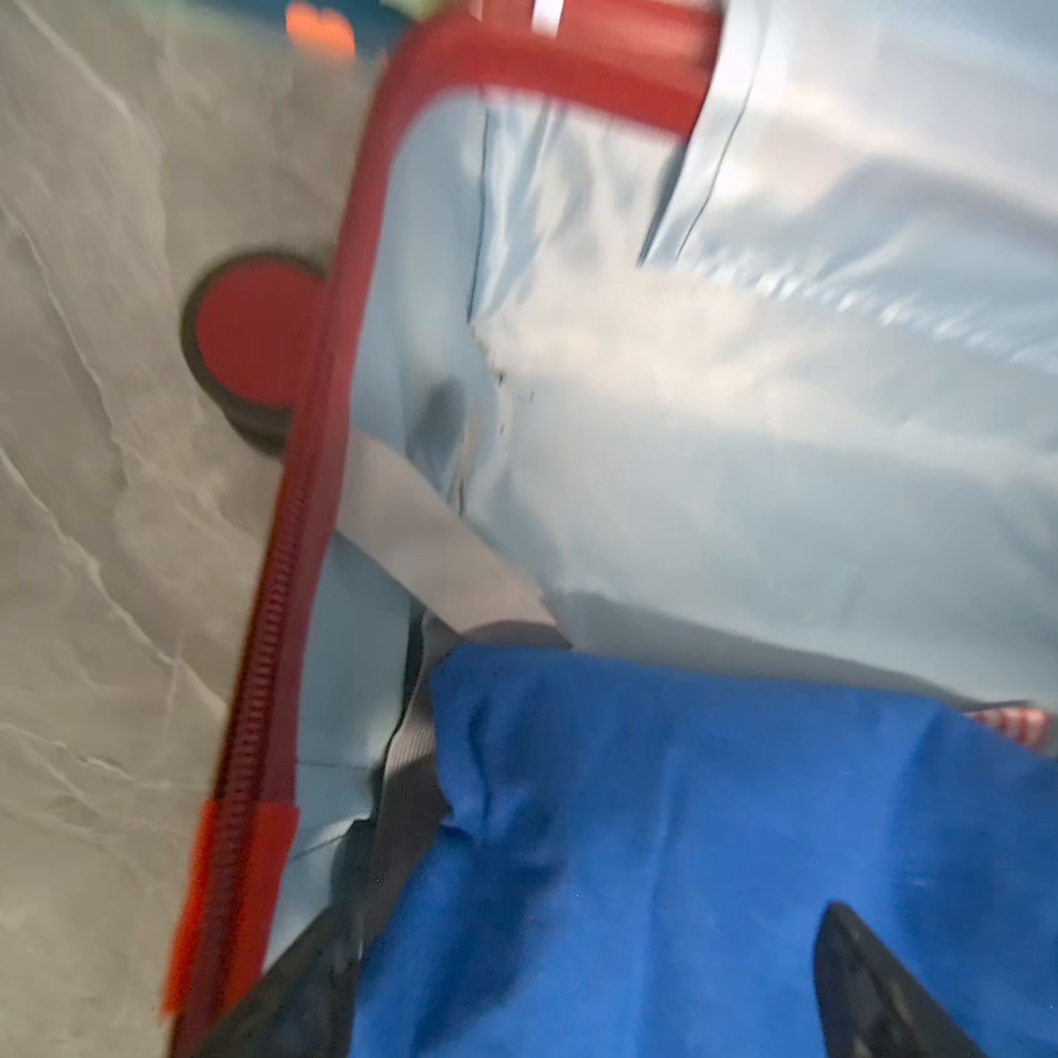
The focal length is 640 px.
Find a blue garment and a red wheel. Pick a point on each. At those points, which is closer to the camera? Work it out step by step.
Blue garment: pixel (587, 978), depth ≈ 14.9 cm
Red wheel: pixel (250, 319), depth ≈ 20.2 cm
Compare the depths: 14.9 < 20.2
Closer to the camera: blue garment
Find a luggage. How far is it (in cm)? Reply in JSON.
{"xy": [879, 335], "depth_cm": 26.4}
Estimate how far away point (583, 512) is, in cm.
25.9
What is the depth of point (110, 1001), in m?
0.189
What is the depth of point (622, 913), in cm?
15.5
